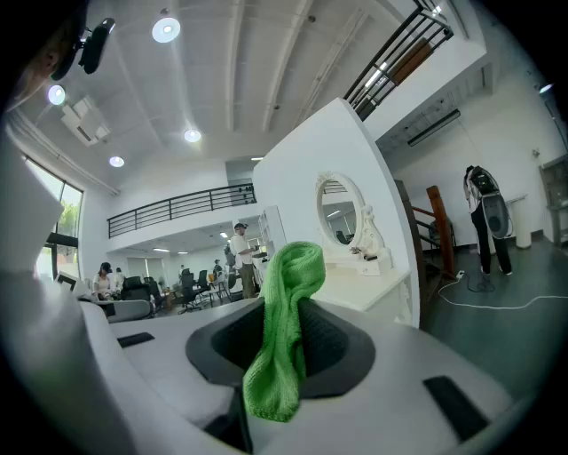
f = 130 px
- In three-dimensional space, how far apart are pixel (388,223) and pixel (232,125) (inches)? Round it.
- 224 inches
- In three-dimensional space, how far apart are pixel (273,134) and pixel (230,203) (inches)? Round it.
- 144 inches
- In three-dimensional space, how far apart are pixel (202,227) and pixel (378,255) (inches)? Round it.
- 186 inches
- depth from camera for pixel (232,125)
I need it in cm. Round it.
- 406 centimetres
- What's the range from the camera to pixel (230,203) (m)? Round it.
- 4.56 metres
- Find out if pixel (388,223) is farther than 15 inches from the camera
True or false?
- true
